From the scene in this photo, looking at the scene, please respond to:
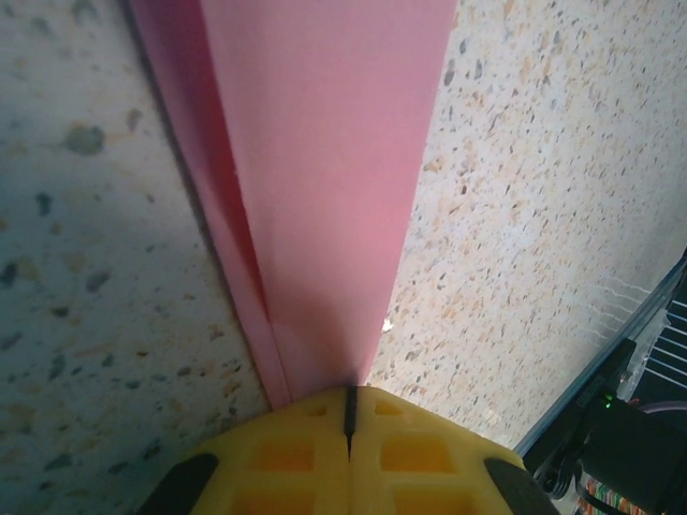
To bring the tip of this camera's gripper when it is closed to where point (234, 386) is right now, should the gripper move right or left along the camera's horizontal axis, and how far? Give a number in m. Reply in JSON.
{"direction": "left", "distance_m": 0.020}

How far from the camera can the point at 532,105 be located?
10.5 centimetres

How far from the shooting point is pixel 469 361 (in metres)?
0.140

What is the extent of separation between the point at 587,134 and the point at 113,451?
0.154m

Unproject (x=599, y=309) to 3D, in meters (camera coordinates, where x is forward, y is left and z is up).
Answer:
(0.253, -0.157, -0.032)

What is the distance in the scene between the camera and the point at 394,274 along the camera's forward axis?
8.8cm

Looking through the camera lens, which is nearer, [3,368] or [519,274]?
[3,368]

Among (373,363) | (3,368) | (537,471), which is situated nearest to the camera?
(3,368)

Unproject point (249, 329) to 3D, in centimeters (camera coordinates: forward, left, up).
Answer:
(6.7, 1.5, -1.2)

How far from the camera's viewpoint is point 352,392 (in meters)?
0.085

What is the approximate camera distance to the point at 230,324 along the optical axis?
6.5 cm

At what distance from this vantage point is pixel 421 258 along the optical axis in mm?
95

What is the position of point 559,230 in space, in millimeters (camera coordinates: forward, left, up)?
(152, -79, 10)

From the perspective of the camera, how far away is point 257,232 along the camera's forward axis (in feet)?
0.199

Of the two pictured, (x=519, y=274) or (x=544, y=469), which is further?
(x=544, y=469)

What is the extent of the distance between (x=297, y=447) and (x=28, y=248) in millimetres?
48

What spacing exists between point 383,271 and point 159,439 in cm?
4.9

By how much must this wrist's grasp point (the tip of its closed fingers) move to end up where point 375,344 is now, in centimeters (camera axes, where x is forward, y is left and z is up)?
(0.0, -0.6, 1.5)

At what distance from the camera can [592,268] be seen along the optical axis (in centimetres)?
20.5

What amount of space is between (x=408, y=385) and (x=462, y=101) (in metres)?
0.074

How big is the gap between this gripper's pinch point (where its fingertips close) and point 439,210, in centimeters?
4.9

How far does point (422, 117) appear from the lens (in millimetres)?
77

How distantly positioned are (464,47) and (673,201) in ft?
0.982

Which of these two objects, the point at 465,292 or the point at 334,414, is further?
the point at 465,292

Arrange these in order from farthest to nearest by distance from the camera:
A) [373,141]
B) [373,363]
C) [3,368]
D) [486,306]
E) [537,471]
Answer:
[537,471]
[486,306]
[373,363]
[373,141]
[3,368]

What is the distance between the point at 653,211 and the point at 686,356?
1.344ft

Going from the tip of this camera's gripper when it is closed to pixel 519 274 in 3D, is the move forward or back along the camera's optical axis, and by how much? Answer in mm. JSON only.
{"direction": "forward", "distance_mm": 47}
